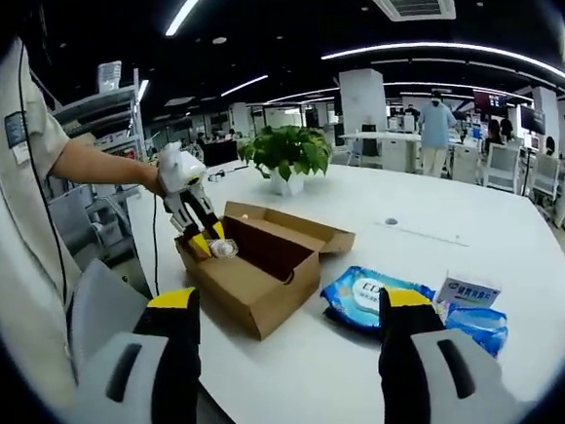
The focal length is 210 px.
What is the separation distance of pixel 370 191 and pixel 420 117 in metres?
2.209

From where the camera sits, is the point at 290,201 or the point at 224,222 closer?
the point at 224,222

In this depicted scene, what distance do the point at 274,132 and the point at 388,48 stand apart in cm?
396.8

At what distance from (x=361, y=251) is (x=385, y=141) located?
294.1cm

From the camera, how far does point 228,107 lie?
566.7 cm

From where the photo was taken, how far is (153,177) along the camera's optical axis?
325mm

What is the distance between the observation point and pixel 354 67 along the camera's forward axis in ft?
14.443

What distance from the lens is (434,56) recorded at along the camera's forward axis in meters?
2.552

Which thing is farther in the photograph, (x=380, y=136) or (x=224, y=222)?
(x=380, y=136)

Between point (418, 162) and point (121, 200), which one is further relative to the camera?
point (418, 162)

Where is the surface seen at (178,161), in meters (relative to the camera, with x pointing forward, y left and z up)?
(0.287, 0.164, 0.078)

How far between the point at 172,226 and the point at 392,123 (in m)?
5.698

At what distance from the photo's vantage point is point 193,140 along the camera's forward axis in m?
5.840

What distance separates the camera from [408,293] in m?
0.087

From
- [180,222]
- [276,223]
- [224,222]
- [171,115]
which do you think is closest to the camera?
[180,222]

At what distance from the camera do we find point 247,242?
18.87 inches

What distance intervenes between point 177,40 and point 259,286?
3457 mm

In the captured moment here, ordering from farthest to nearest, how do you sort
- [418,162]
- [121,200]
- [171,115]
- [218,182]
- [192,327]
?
[171,115]
[418,162]
[121,200]
[218,182]
[192,327]

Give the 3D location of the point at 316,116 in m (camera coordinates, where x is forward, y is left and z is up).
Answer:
(5.640, -0.999, 2.856)

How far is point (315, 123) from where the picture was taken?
5.687 metres

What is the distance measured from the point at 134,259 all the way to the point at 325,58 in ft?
16.684

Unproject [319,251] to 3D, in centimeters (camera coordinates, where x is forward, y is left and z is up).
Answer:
(33.9, -6.1, -6.8)

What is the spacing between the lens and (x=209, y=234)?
38.7 cm
